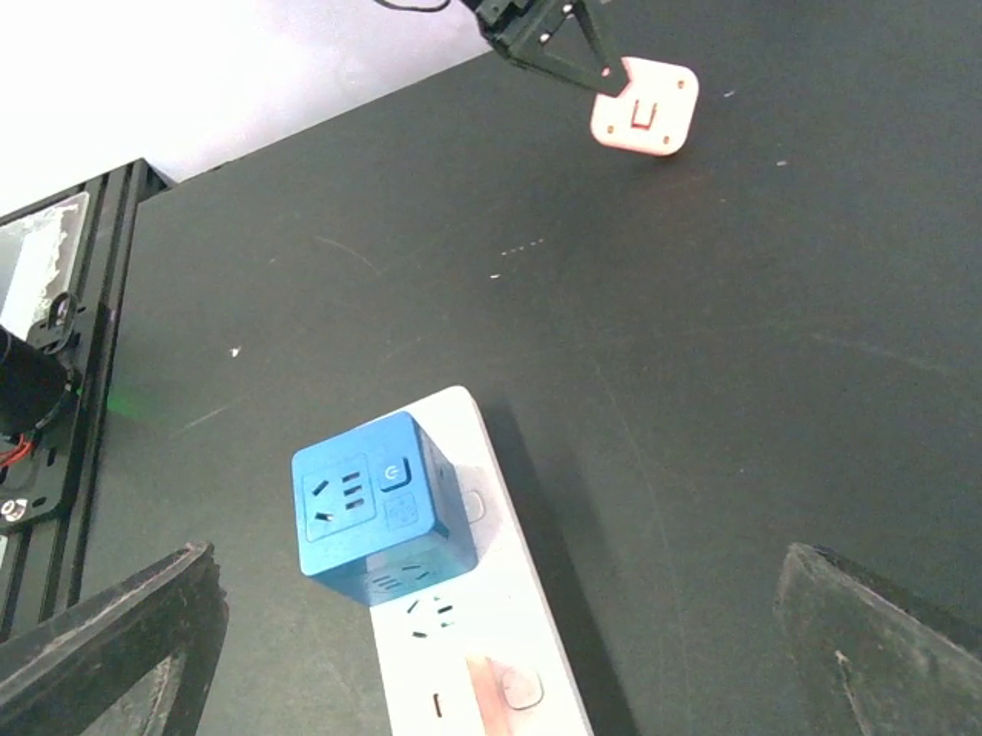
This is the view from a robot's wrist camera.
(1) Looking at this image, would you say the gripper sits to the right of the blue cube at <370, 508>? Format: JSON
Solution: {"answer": true}
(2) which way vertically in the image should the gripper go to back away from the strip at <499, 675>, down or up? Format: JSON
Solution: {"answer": "up"}
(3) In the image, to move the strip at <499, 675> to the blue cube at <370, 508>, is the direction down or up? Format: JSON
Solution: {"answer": "up"}
